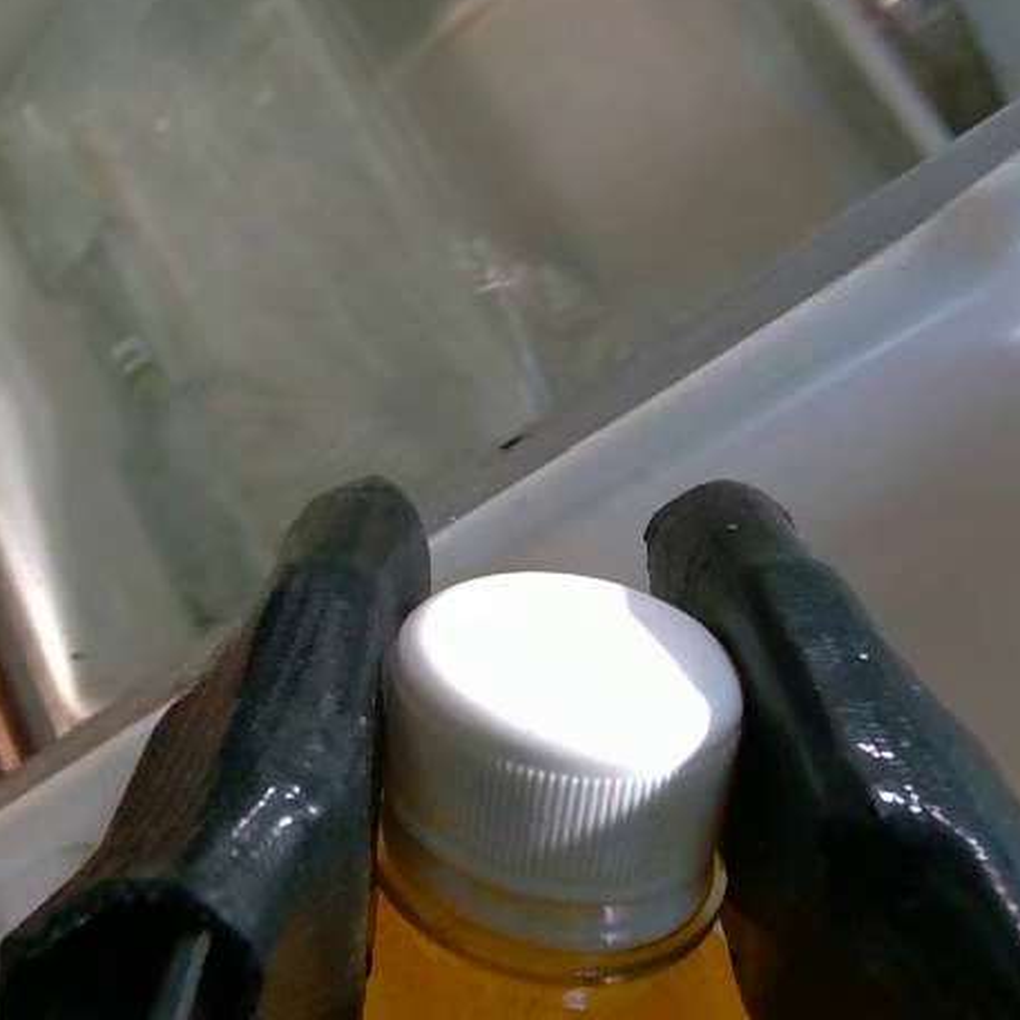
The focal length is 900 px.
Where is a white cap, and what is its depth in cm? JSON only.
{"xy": [561, 708], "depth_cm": 6.5}
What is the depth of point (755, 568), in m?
0.075
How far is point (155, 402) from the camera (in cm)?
47.4
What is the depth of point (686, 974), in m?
0.069
